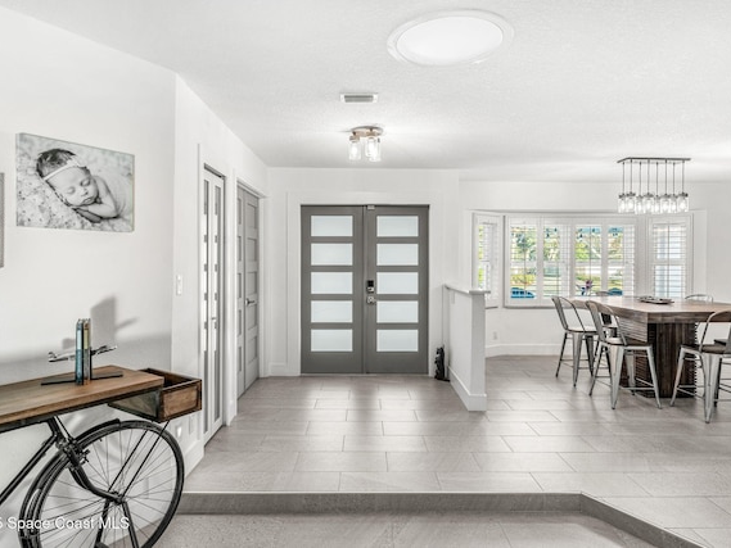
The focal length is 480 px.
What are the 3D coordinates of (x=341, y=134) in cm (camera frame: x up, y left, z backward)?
(119, 21, -413)

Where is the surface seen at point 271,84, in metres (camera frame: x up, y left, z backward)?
(1.17, 0.58, -2.99)

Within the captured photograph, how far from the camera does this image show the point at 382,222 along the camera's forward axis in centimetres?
573

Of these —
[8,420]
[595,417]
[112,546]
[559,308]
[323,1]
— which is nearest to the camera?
[8,420]

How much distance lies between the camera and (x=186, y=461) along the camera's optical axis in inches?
120

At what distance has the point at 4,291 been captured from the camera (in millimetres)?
2078

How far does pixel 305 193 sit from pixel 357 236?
791 millimetres

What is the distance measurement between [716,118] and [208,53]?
143 inches

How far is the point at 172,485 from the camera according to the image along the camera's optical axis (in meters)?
2.75

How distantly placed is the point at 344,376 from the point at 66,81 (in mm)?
4112

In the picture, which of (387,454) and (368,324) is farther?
(368,324)

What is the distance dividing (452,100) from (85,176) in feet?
7.51

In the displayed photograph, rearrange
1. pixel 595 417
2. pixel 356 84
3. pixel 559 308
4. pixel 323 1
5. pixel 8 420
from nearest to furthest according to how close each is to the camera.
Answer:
pixel 8 420
pixel 323 1
pixel 356 84
pixel 595 417
pixel 559 308

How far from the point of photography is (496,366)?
20.2 feet

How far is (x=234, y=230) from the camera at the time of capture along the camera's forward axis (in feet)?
13.5

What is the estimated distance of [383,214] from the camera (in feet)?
18.8

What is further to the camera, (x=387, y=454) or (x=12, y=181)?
(x=387, y=454)

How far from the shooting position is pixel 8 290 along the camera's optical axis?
2090 mm

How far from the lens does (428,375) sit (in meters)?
5.68

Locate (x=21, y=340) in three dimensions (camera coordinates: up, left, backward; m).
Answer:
(-0.29, 1.52, -2.13)

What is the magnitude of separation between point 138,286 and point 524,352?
5480 mm

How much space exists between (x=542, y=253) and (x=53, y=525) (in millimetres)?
6198

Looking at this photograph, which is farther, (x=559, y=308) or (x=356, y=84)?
(x=559, y=308)
